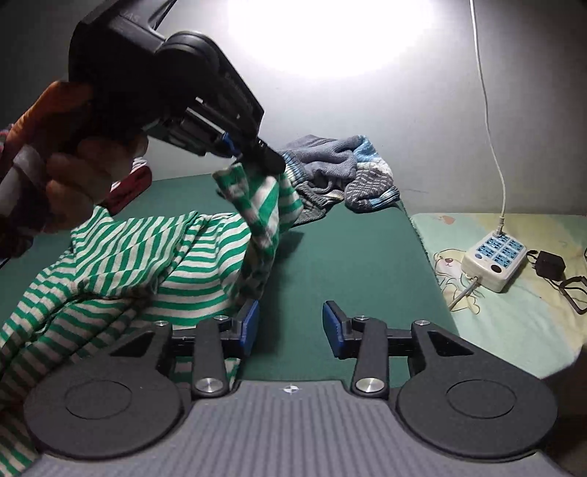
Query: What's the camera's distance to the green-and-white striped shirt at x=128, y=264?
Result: Roughly 27.7 cm
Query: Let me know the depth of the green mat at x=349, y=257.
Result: Roughly 29.6 cm
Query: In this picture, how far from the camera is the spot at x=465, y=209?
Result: Roughly 62.6 cm
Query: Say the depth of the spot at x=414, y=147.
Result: Roughly 56.4 cm
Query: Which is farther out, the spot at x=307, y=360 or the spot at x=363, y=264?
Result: The spot at x=363, y=264
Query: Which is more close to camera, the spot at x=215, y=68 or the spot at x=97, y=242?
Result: The spot at x=215, y=68
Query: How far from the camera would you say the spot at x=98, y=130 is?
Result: Roughly 12.2 cm
